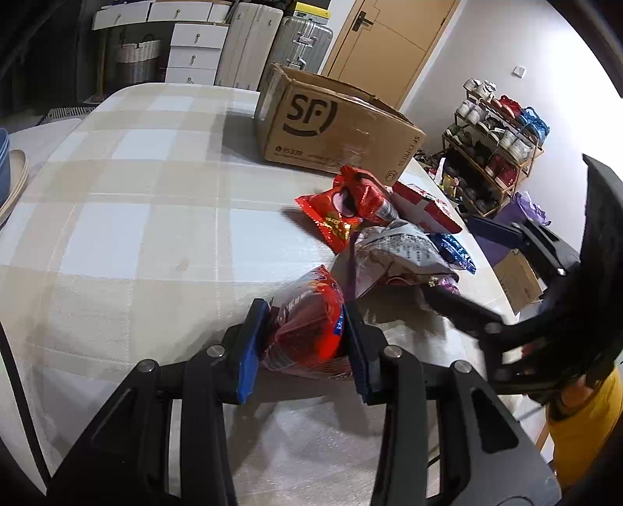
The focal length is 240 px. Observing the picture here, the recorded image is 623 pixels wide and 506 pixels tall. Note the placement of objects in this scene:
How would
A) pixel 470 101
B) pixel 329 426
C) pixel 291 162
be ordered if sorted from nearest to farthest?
pixel 329 426 < pixel 291 162 < pixel 470 101

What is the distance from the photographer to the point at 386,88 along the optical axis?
2.18 meters

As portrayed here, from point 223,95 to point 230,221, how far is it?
1.226ft

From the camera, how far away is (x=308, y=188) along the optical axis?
0.971 feet

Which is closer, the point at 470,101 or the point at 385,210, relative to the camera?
the point at 385,210

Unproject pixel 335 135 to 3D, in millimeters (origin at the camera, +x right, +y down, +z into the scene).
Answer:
(39, -139, 279)

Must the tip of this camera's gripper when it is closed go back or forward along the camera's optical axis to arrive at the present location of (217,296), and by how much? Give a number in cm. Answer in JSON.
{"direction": "forward", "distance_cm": 4.1}

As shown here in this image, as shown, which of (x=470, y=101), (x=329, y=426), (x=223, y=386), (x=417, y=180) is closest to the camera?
(x=223, y=386)

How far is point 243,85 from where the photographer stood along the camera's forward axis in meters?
1.40

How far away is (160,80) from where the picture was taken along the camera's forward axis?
4.069 ft

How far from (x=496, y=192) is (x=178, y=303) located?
1.96 m

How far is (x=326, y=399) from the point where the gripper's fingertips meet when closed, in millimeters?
77

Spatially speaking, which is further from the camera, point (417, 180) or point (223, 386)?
point (417, 180)

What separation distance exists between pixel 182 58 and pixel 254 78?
0.56 meters

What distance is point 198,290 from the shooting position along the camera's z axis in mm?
168

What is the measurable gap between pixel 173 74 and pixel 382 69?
6.734ft

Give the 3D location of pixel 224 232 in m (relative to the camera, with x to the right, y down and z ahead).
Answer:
(-0.074, -0.012, 0.211)

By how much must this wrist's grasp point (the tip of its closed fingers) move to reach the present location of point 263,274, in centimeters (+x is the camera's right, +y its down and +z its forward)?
(-3.5, -1.0, 6.8)

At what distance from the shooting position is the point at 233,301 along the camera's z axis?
0.17 m

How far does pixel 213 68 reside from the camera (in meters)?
1.24

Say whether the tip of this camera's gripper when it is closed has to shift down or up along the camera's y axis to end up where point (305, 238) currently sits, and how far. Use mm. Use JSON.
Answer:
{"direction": "up", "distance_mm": 42}

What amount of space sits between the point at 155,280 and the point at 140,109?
0.35m

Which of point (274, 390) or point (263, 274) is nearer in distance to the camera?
point (274, 390)

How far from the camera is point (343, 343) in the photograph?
9.9cm

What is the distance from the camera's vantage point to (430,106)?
2052mm

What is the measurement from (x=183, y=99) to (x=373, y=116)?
363mm

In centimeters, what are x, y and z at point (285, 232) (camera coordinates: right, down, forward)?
(-1.9, -1.3, 23.6)
